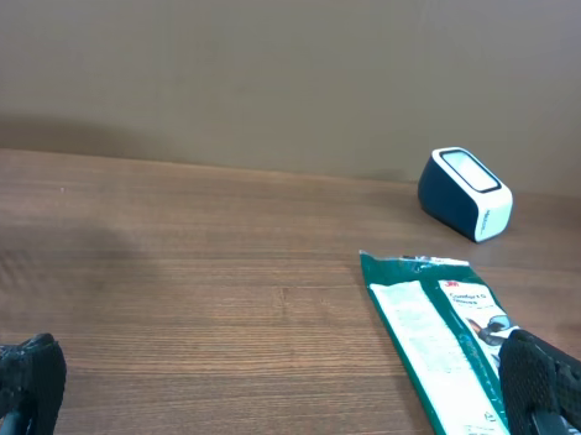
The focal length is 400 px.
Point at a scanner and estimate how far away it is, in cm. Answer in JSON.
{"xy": [464, 195], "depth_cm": 52.4}
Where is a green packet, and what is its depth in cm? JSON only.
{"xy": [438, 330], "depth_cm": 35.1}
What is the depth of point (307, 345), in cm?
33.2
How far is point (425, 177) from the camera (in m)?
0.572
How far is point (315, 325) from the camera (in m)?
0.353
